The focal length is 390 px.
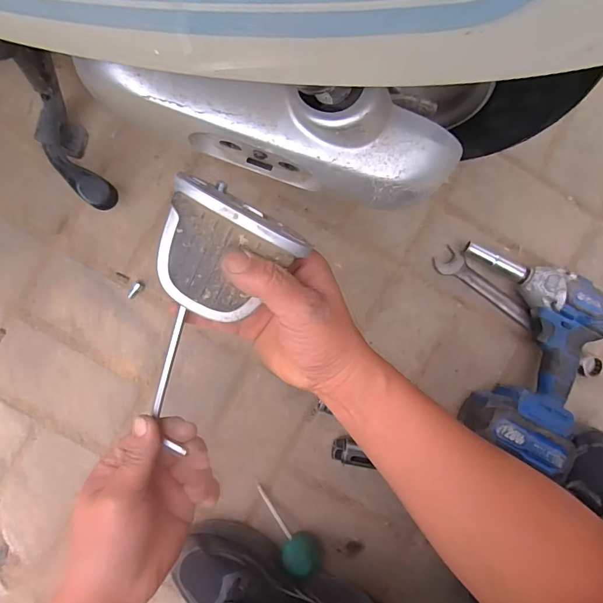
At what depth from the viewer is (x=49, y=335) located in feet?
1.656

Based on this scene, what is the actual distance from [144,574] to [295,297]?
0.212 metres

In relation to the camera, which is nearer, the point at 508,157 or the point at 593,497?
the point at 593,497

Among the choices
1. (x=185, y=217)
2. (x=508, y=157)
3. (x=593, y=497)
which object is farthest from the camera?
(x=508, y=157)

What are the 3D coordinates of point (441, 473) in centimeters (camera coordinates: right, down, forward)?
(8.7, 10.7, 24.4)

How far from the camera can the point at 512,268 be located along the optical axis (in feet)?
1.620

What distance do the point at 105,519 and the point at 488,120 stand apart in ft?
1.307

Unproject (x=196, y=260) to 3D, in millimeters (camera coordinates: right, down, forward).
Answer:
(-62, -24, 235)

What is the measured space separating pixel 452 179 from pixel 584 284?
0.205m

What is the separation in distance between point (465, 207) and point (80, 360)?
21.31 inches

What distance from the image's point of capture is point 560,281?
1.540ft

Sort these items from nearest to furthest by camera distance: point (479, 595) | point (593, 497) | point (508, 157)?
1. point (479, 595)
2. point (593, 497)
3. point (508, 157)

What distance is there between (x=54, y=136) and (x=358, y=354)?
44.9 centimetres

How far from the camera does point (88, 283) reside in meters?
0.506

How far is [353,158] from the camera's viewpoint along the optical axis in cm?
24.6

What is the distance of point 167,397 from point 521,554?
1.331 feet

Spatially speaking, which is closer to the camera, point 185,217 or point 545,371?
point 185,217

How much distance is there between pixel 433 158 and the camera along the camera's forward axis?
0.255 meters

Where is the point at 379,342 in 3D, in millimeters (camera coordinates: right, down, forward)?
(103, 54, 520)

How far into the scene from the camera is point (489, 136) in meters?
0.336

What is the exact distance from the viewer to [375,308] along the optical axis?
0.522 metres

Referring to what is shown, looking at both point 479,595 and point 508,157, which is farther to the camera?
point 508,157

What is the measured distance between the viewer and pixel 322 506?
51.1 centimetres
